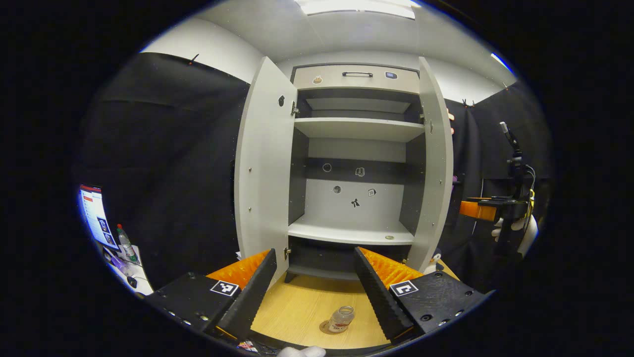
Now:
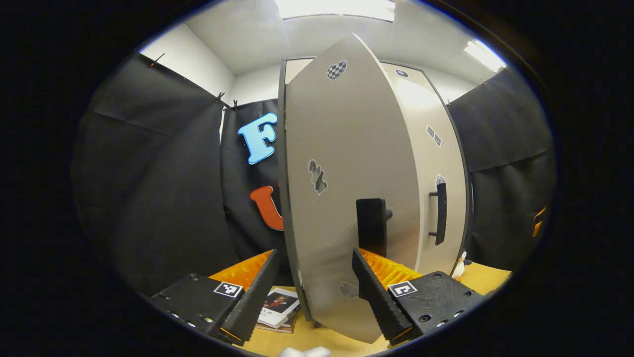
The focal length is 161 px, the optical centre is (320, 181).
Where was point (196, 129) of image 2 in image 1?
[235, 112]
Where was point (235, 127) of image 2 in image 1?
hidden
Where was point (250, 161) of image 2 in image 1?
hidden
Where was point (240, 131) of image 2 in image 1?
hidden
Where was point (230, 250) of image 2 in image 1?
hidden
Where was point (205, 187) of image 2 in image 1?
hidden
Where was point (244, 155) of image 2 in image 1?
hidden
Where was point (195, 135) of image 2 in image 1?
[235, 116]
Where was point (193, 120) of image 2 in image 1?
[233, 105]
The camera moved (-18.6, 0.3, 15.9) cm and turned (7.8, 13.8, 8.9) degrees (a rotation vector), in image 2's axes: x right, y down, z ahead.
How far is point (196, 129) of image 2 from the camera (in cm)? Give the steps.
In image 1: (235, 112)
Lens distortion: too large to triangulate
Depth by eye ≈ 59.4 cm
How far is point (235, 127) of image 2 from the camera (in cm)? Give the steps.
In image 1: hidden, so can't triangulate
Depth by eye ≈ 88.6 cm
